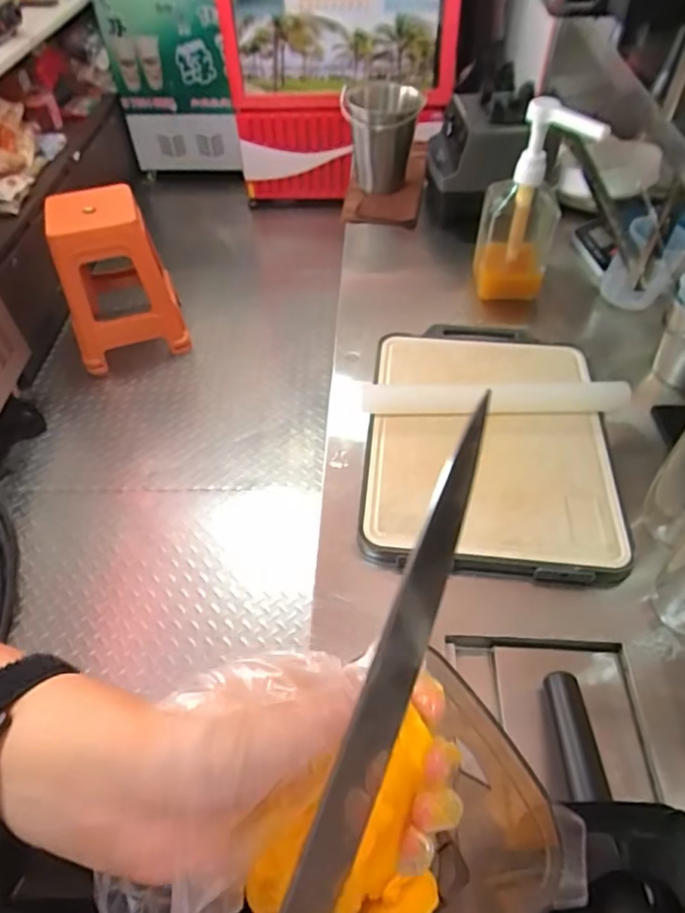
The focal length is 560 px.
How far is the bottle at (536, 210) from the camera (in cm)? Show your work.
Edge pixels: (572, 110), (486, 302)
True size ≈ 31.3 cm
Size in the image = √((572 - 486)² + (302 - 110)²) = 210 px
Depth = focal length × true size / size in the image = 560 × 31.3 / 210 = 83.5 cm
